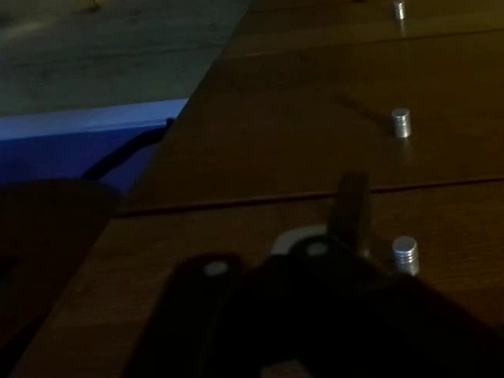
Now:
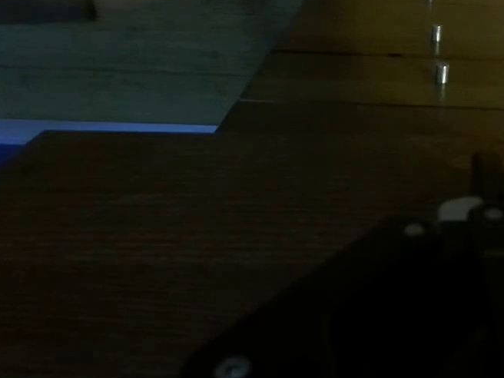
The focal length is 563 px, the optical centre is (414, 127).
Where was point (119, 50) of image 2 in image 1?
[125, 36]
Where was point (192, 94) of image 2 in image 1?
[200, 68]
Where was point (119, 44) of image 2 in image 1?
[124, 30]
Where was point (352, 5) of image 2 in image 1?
out of view
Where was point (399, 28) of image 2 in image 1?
out of view
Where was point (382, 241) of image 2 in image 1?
on the gripper
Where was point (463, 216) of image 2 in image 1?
on the gripper
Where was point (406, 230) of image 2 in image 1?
on the gripper
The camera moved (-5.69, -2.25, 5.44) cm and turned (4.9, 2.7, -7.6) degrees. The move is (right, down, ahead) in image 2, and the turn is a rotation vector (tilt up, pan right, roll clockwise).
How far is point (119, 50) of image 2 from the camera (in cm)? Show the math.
In image 1: (125, 36)
Lens distortion: small
Corrected for the turn = (125, 36) rotated by (-4.9, -2.7, 7.6) degrees = (107, 44)
Parallax in x = 107 - 119 = -12 px
Pixels from centre = 107 - 414 = -307 px
Depth = (focal length × move right - pixels from centre × move ahead) / parallax = (563 × (-5.69) - (-307) × 5.44) / (-12) = (-3203.47 - (-1670.08)) / (-12) = -1533.39 / (-12) = 127.8 cm
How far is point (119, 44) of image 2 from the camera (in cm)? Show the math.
In image 1: (124, 30)
Lens distortion: small
Corrected for the turn = (124, 30) rotated by (-4.9, -2.7, 7.6) degrees = (107, 38)
Parallax in x = 107 - 119 = -12 px
Pixels from centre = 107 - 414 = -307 px
Depth = (focal length × move right - pixels from centre × move ahead) / parallax = (563 × (-5.69) - (-307) × 5.44) / (-12) = (-3203.47 - (-1670.08)) / (-12) = -1533.39 / (-12) = 127.8 cm
